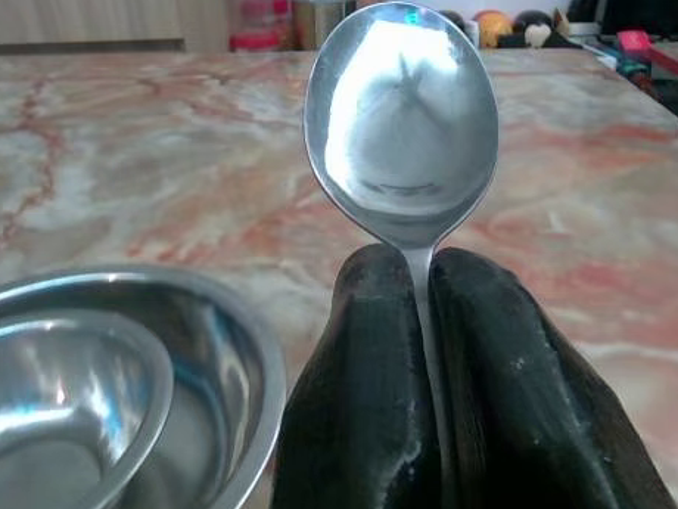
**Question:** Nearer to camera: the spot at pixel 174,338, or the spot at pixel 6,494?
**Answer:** spot at pixel 6,494

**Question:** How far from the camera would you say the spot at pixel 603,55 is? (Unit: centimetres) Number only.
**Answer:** 104.4

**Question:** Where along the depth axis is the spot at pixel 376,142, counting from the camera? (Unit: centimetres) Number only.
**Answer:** 11.9

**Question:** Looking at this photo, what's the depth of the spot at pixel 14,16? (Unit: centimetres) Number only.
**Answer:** 90.6

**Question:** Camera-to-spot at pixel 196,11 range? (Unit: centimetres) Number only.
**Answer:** 93.4

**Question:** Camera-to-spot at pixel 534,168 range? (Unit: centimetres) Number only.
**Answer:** 42.7

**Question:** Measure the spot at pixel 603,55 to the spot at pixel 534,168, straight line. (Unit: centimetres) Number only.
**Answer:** 76.3

